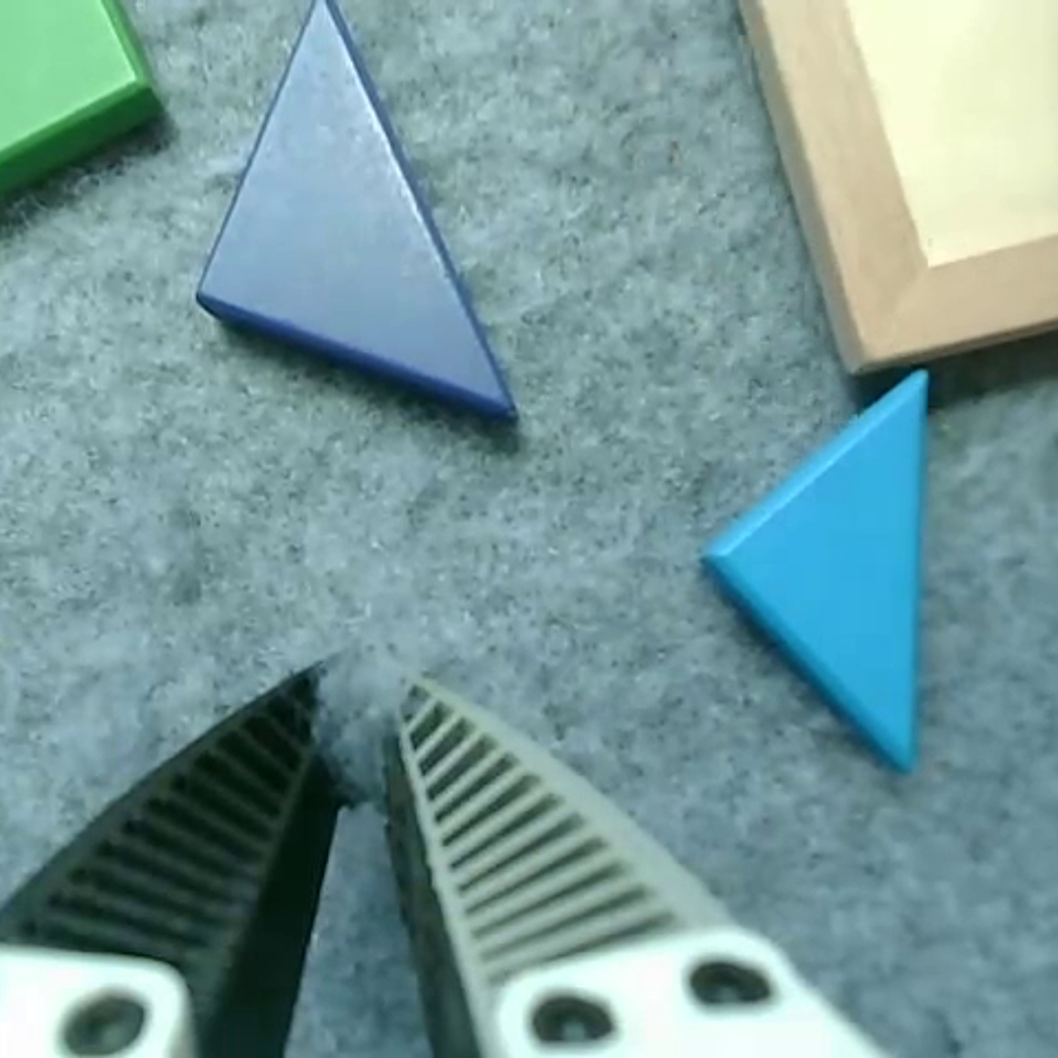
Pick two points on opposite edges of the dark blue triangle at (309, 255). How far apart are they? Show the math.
Real size: about 3.2 cm
Edge pixels: (202, 304), (423, 205)
Size in the image = sqrt((423 - 202)^2 + (304 - 205)^2) = 242 px
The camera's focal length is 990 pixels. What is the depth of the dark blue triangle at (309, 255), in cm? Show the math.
Depth = focal length * real size / size in the image = 990 * 3.2 / 242 = 13.1 cm
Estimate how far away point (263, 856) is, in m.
0.10
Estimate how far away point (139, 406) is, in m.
0.14
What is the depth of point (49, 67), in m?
0.14
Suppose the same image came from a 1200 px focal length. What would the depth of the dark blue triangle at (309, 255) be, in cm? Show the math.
Depth = focal length * real size / size in the image = 1200 * 3.2 / 242 = 15.9 cm
